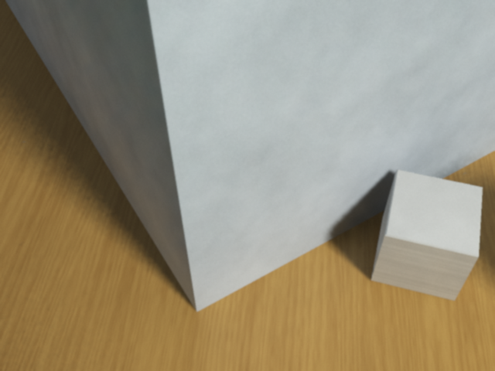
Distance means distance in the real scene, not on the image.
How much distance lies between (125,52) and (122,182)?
0.155 meters

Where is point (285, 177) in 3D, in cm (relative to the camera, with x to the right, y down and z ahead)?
(1.8, -0.4, 28.1)

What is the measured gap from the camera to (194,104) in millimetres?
215

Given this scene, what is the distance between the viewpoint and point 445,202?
31.5 centimetres

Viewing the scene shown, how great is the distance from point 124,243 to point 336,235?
127 millimetres

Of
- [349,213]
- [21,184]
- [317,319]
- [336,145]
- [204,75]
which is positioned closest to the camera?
[204,75]

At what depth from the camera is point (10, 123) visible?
421mm

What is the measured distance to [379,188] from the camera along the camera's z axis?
0.345 m

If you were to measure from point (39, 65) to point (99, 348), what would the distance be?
24.9cm

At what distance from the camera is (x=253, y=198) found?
279 millimetres

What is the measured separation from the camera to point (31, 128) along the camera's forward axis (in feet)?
1.371

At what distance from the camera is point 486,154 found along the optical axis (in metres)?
0.398

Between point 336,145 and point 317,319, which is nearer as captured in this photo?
point 336,145

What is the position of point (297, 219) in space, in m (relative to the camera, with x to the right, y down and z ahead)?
(0.027, 0.018, 0.316)

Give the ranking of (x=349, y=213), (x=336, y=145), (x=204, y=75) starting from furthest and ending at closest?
(x=349, y=213) → (x=336, y=145) → (x=204, y=75)

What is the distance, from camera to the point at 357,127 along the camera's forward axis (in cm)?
28.6

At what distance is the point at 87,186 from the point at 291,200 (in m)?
0.152

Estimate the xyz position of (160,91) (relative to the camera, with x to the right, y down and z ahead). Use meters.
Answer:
(-0.030, -0.032, 0.203)

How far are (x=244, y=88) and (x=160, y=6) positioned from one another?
0.179 ft

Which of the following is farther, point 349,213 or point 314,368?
point 349,213

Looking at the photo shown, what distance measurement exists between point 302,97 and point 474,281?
0.168 m

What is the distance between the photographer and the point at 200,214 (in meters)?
0.264
